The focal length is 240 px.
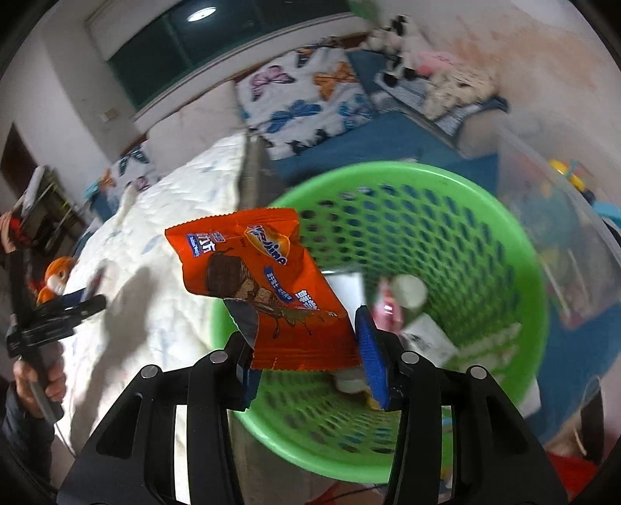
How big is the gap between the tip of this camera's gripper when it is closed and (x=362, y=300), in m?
0.168

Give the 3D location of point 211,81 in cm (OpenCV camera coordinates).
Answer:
(-79.0, -132.0, 140.7)

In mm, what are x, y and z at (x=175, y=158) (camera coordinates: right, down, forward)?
(-706, -472, 1023)

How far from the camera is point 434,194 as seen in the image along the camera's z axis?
0.213m

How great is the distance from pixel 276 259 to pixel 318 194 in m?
0.120

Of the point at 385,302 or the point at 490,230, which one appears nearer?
the point at 490,230

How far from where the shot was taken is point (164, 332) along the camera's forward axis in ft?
0.649

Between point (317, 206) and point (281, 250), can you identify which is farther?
point (317, 206)

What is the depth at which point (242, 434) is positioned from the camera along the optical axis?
131 mm

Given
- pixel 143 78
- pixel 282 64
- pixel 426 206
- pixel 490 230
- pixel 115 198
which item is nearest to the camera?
pixel 490 230

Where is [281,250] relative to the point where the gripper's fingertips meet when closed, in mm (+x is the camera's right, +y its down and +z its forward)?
(-20, -37, 17)

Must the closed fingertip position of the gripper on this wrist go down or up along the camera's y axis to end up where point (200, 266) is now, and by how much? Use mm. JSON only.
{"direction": "up", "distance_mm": 27}

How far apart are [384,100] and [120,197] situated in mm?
1601

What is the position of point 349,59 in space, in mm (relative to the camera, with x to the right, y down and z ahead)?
(178, -924, 875)

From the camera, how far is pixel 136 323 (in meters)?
0.223

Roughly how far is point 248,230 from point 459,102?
0.747m

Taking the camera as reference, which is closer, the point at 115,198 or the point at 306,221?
the point at 306,221

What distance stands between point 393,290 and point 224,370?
10.92 inches

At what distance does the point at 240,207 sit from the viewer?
0.298 metres

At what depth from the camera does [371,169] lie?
228 millimetres

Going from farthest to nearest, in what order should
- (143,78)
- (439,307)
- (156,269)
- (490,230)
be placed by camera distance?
(143,78) → (439,307) → (156,269) → (490,230)

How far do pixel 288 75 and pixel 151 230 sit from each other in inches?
35.81

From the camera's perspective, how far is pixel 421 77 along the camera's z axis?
0.709 m

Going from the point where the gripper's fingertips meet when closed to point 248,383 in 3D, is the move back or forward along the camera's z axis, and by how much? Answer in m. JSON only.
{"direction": "back", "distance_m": 0.059}

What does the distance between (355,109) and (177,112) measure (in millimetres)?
904

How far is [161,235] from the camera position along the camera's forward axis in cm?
32.6

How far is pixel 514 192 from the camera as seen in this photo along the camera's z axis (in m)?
0.349
